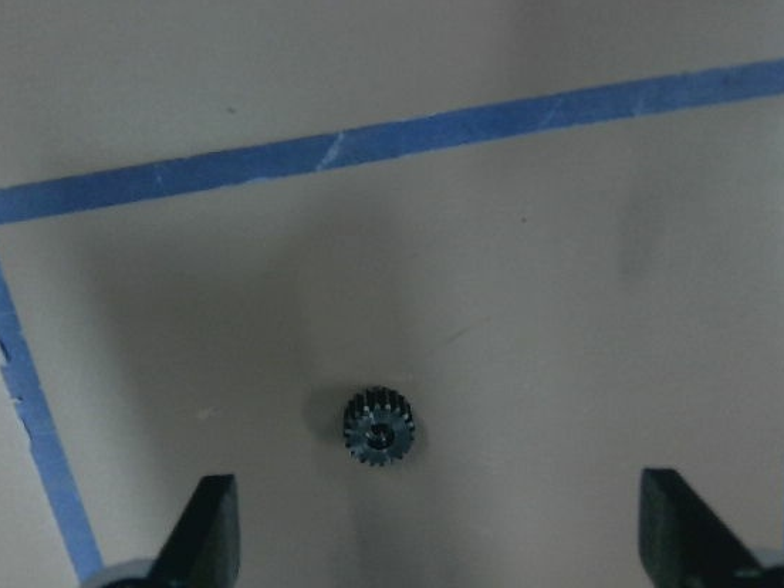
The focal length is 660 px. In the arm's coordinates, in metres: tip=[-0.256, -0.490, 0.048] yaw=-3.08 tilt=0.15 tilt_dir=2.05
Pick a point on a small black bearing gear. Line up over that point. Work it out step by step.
Small black bearing gear: pixel (377, 414)
Spot straight below the gripper: (414, 398)
Gap right in the image ≈ -0.012 m
Gap up in the image ≈ 0.001 m
Image right, in the arm's axes = (cos(yaw), sin(yaw)) = (cos(-3.08), sin(-3.08)) = (-0.998, -0.062)
Image up, in the arm's axes = (-sin(yaw), cos(yaw)) = (0.062, -0.998)
Move = gap right * image right + gap up * image up = -0.012 * (-0.998, -0.062) + 0.001 * (0.062, -0.998) = (0.012, 0.000) m
Target = tip + move = (-0.256, -0.490) + (0.012, 0.000) = (-0.244, -0.490) m
Distance to move = sqrt(0.012^2 + 0.000^2) = 0.012 m
Lined up to begin with (within 0.02 m)? 0.012 < 0.02, so yes
